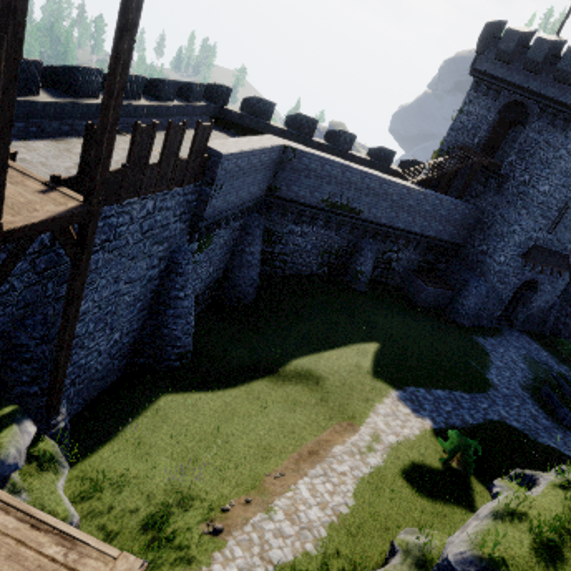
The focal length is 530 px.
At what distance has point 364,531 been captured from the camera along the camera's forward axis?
48.3 ft

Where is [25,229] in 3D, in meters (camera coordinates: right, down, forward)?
(-4.72, -0.91, 10.32)

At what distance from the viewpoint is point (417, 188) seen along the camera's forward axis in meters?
33.4

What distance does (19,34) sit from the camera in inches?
333

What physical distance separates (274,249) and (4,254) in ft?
66.5

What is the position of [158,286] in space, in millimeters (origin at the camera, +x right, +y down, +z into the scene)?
(-4899, 195, 21298)

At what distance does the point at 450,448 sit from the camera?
753 inches

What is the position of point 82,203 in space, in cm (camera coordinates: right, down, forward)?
(-432, -164, 1213)

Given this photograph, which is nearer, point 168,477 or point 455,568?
point 455,568

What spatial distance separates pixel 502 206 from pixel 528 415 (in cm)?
1562

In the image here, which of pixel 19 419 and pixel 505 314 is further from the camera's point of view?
pixel 505 314

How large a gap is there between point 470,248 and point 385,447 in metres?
22.4

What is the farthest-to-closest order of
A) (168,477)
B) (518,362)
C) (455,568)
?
(518,362), (168,477), (455,568)

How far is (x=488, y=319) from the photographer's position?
125 feet

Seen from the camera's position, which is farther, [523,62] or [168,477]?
[523,62]

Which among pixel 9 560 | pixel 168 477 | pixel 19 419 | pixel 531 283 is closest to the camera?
pixel 9 560

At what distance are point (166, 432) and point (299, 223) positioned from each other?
1613 centimetres

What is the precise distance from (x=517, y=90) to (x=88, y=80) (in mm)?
27922

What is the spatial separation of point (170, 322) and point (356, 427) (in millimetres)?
8580

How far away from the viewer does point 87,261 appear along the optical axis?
12768 mm

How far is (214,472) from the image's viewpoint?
1633 cm

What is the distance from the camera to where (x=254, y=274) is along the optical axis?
2966 centimetres

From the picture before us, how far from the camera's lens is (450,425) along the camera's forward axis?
22.5 metres
